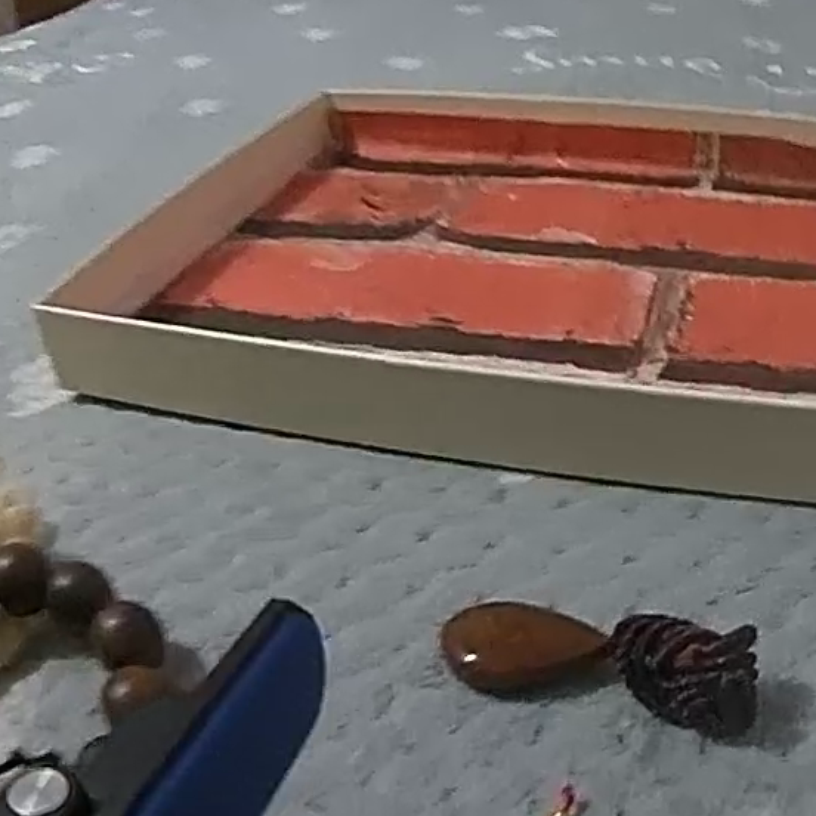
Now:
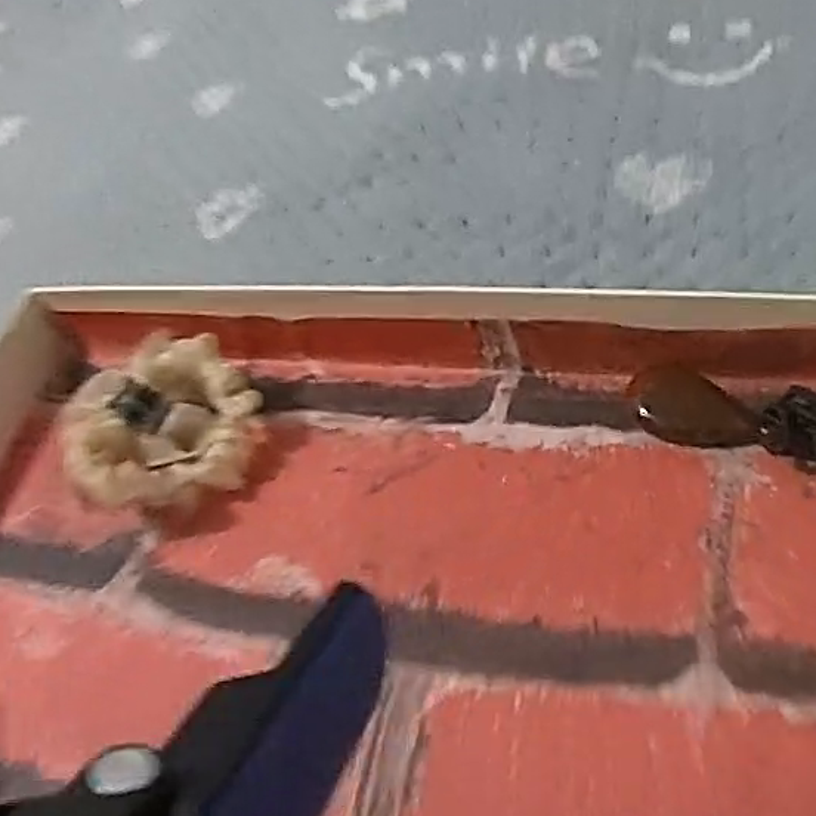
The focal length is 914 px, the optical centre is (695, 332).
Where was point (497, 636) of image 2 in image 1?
[730, 261]
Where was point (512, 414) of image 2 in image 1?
[716, 187]
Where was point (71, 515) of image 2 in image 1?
[360, 211]
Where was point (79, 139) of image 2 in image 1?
[278, 69]
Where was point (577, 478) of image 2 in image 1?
[767, 211]
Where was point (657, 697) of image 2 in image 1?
out of view
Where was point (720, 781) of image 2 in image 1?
out of view
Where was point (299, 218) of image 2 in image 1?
hidden
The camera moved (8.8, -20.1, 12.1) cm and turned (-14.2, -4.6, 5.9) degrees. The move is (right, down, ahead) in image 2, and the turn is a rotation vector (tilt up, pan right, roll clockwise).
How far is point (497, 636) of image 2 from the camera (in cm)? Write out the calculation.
Same point in image 1: (730, 261)
Lens distortion: too large to triangulate
Depth ~ 22.7 cm
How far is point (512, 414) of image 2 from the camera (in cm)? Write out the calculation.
Same point in image 1: (716, 187)
Lens distortion: small
With the camera's turn undone = (716, 187) rotated by (14.2, 4.6, -5.9) degrees = (766, -67)
Shift in y = -67 - 414 = -481 px
Pixels from centre = -67 - 332 = -399 px
Depth = (focal length * move down - pixels from centre * move ahead) / shift = (914 * (-20.1) - (-399) * 12.1) / (-481) = (-18371.4 - (-4827.9)) / (-481) = -13543.5 / (-481) = 28.2 cm
